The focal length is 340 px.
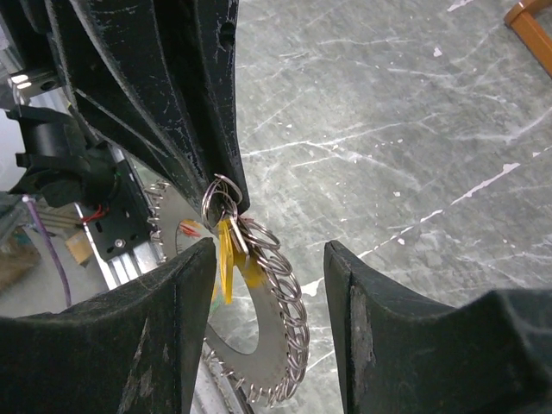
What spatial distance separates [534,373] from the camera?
33 millimetres

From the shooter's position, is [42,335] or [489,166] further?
[489,166]

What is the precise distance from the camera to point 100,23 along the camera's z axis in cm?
8.8

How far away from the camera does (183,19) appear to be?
11.2 cm

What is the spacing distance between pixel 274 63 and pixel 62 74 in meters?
0.38

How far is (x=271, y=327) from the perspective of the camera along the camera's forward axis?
160 mm

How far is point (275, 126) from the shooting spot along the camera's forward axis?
45.5cm

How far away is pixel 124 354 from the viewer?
0.07 m

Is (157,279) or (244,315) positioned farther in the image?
(244,315)

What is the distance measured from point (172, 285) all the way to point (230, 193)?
5.9 cm

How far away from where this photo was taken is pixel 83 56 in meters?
0.12

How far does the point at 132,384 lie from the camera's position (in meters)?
0.07

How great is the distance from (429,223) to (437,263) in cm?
4.8

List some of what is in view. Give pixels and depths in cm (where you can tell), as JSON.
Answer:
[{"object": "yellow-tagged key", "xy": [226, 259], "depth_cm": 14.6}, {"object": "keyring", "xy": [276, 336]}]

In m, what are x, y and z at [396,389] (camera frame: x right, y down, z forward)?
(0.022, 0.036, 0.066)

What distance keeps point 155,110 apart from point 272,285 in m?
0.08

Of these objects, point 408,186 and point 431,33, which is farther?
point 431,33

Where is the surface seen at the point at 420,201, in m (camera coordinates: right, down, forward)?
(0.172, -0.004, 0.421)
